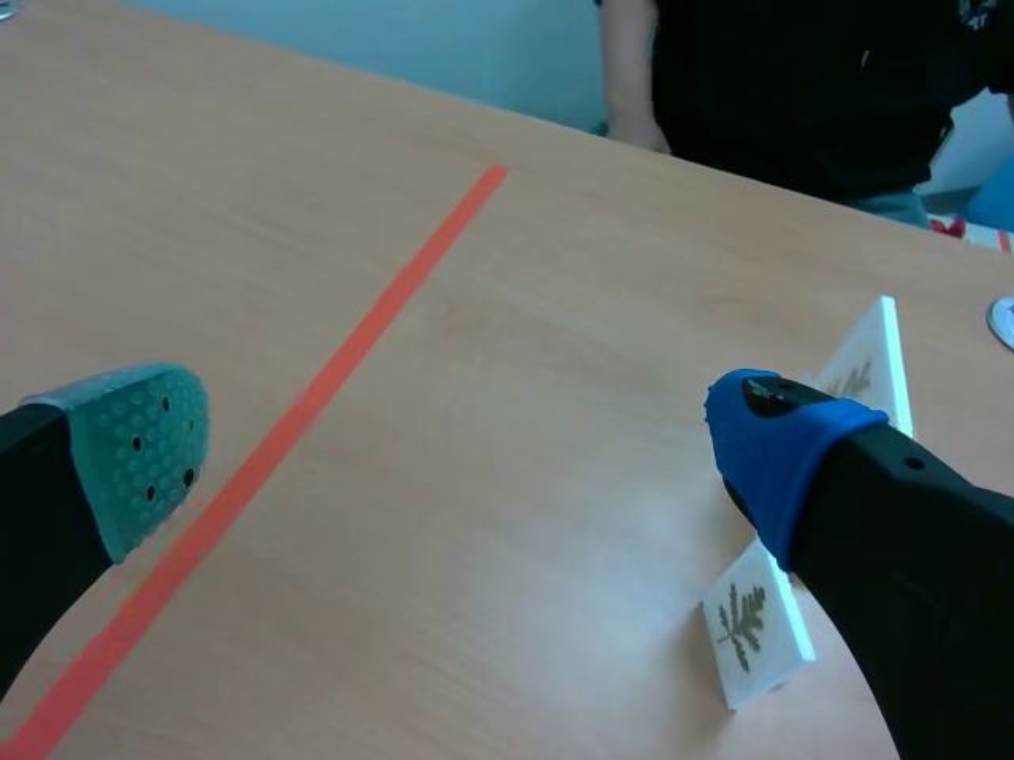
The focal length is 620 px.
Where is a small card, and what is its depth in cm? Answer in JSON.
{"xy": [758, 634], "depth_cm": 28.5}
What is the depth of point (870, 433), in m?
0.08
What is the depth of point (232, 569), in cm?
34.7
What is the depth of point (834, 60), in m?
0.69
